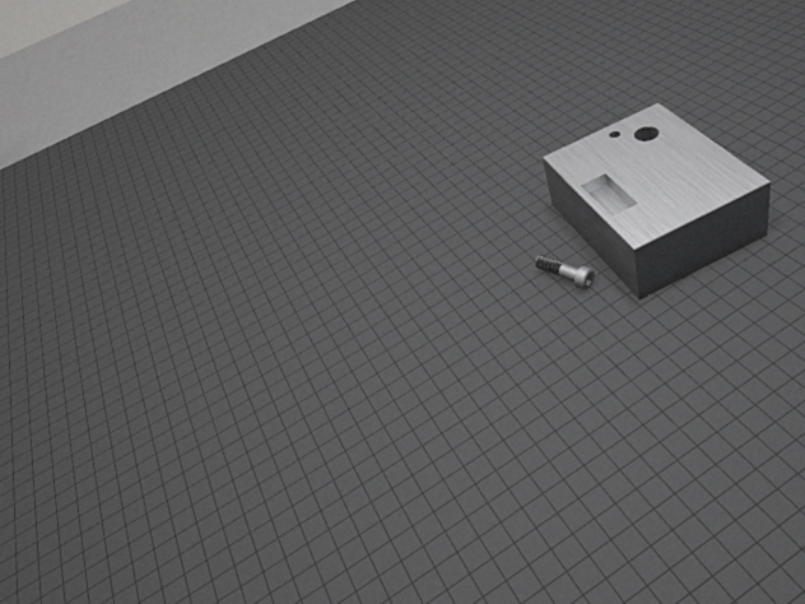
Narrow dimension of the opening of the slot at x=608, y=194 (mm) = 21 millimeters
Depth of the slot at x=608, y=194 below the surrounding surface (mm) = 10 millimeters
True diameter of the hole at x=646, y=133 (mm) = 18 millimeters
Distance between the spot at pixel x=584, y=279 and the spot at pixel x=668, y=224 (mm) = 68 millimeters
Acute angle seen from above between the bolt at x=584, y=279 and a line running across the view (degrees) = 43 deg
